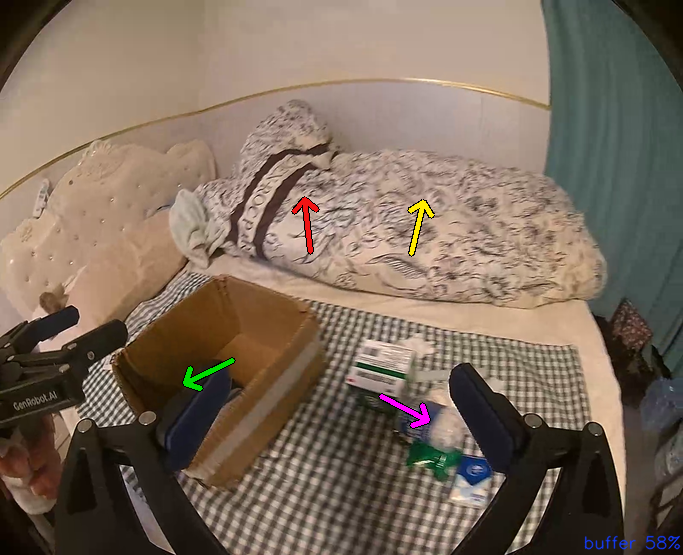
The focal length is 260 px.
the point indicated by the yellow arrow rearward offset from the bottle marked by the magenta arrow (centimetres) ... 36.5
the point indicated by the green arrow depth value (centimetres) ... 42.0
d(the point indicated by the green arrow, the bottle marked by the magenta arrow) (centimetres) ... 42.8
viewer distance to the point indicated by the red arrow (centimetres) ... 62.3
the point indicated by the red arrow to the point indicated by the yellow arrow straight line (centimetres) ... 31.7
